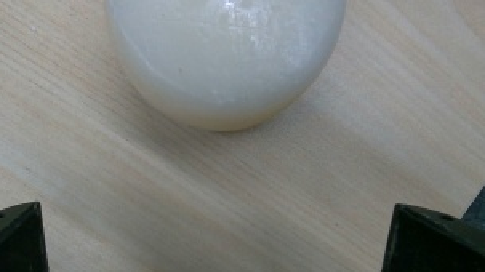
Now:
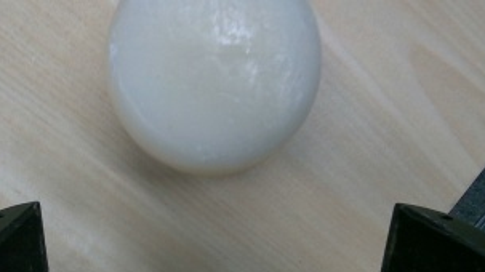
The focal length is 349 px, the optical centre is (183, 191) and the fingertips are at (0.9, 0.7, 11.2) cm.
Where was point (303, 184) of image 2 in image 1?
[333, 138]
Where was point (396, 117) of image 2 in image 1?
[434, 55]
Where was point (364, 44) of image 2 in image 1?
out of view
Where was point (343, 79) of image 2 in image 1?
[369, 17]
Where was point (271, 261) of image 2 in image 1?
[303, 225]
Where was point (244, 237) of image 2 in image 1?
[271, 201]
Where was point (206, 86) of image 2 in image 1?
[216, 21]
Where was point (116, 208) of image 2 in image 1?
[131, 179]
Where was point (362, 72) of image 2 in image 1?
[391, 8]
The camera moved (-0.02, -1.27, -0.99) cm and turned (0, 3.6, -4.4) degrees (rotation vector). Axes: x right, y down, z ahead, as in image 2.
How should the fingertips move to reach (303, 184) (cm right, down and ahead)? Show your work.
Same point in image 1: (333, 138)
Lens distortion: small
Without the rotation = (333, 138) rotated by (0, -3.6, 4.4) degrees = (311, 150)
Shift in y = 150 - 184 = -34 px
Pixels from centre = 150 - 191 = -41 px
Depth = (focal length * move down - pixels from centre * move ahead) / shift = (349 * (-1.27) - (-41) * (-0.99)) / (-34) = (-443.23 - 40.59) / (-34) = -483.82 / (-34) = 14.2 cm
Right of the camera = (x - centre x) * depth / focal length = (303 - 183) * 14.2 / 349 = 4.9 cm
Down from the camera = (y - centre y) * depth / focal length = (184 - 191) * 14.2 / 349 = -0.3 cm
Offset = (right, down, depth) - fingertips = (4.9, -0.3, 14.2) - (0.9, 0.7, 11.2) = (4.0, -1.0, 3.0) cm
Is that point where the fingertips would close? no
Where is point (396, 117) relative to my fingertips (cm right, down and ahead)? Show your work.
Same point in image 1: (434, 55)
Lens distortion: small
Without the rotation = (434, 55) rotated by (0, -3.6, 4.4) degrees = (411, 79)
Shift in y = 79 - 117 = -38 px
Pixels from centre = 79 - 191 = -112 px
Depth = (focal length * move down - pixels from centre * move ahead) / shift = (349 * (-1.27) - (-112) * (-0.99)) / (-38) = (-443.23 - 110.88) / (-38) = -554.11 / (-38) = 14.6 cm
Right of the camera = (x - centre x) * depth / focal length = (396 - 183) * 14.6 / 349 = 8.9 cm
Down from the camera = (y - centre y) * depth / focal length = (117 - 191) * 14.6 / 349 = -3.1 cm
Offset = (right, down, depth) - fingertips = (8.9, -3.1, 14.6) - (0.9, 0.7, 11.2) = (8.0, -3.8, 3.4) cm
Is that point where the fingertips would close? no
